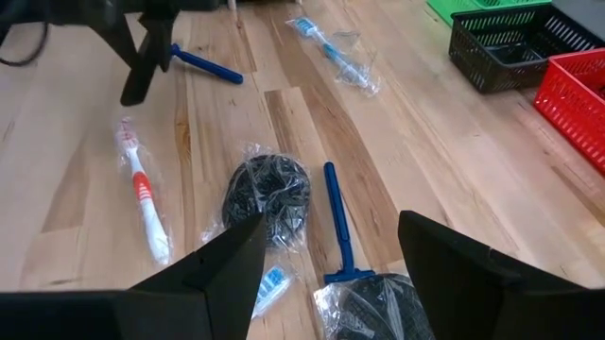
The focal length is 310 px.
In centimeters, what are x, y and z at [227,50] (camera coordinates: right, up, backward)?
(-11.0, 16.1, -41.1)

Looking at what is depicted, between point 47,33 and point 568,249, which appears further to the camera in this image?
point 47,33

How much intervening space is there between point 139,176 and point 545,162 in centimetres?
40.5

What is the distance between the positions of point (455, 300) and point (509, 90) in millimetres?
391

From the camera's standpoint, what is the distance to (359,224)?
0.883 ft

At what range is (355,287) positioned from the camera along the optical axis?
233mm

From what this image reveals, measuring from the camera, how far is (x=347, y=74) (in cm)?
39.0

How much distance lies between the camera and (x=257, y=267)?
0.092 metres

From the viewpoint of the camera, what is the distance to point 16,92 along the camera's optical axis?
13.72 inches

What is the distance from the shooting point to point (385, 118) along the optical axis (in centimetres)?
34.7

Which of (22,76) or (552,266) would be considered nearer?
(552,266)

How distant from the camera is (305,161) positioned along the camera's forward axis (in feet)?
1.010

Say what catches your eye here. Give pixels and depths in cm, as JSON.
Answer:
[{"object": "blue razor", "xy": [337, 222], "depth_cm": 25.6}]

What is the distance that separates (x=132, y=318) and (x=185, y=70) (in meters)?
0.398

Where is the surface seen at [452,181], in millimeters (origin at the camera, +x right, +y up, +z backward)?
(141, -12, -299)

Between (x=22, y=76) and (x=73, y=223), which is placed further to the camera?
(x=22, y=76)

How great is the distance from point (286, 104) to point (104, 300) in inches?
13.11

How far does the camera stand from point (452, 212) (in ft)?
0.916
